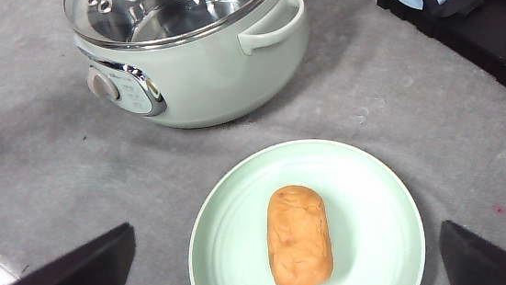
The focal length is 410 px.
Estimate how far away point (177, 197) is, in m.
0.429
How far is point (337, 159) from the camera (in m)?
0.401
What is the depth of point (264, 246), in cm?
37.5
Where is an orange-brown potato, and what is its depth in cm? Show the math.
Pixel: (298, 237)
Edges: (268, 242), (329, 235)
Size in the image = sqrt((329 - 268)**2 + (242 - 235)**2) = 61 px
Physical size ~ 4.8 cm
Depth = focal length * physical size / size in the image = 410 * 4.8 / 61 = 32.3 cm
